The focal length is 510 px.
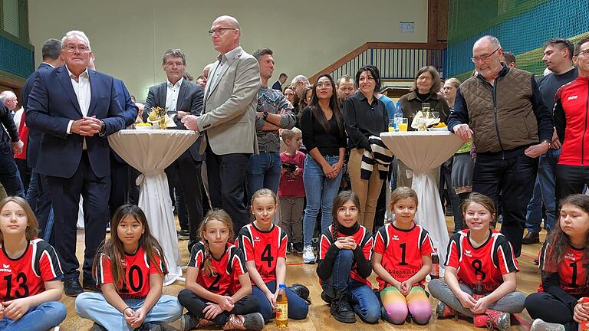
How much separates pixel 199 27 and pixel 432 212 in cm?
1099

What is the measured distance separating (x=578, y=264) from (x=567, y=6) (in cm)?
677

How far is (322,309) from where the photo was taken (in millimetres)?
2840

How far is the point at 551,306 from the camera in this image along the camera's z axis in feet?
7.62

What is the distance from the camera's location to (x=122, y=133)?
312cm

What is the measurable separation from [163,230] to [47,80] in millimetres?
1155

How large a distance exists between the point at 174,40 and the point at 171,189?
9.07 m

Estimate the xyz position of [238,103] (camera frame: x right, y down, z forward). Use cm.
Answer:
(-35, -39, 314)

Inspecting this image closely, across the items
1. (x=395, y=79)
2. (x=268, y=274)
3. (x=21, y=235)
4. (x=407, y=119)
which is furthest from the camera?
(x=395, y=79)

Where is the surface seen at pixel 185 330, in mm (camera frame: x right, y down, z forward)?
(-537, 817, 2504)

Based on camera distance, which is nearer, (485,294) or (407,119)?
(485,294)

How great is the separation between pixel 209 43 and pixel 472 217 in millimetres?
11576

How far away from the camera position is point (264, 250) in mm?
2797

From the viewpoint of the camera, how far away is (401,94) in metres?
11.5

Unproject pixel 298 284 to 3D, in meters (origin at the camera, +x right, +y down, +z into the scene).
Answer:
(0.02, 0.71, 3.00)

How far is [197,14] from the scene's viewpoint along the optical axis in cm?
1309

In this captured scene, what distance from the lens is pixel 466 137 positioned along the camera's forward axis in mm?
3039

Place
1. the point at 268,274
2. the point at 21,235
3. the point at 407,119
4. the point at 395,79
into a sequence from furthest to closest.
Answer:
the point at 395,79, the point at 407,119, the point at 268,274, the point at 21,235

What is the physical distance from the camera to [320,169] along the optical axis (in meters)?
3.92

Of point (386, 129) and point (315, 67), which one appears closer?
point (386, 129)

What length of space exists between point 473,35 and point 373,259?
973cm

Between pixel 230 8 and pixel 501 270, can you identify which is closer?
pixel 501 270

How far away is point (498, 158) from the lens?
10.4 feet
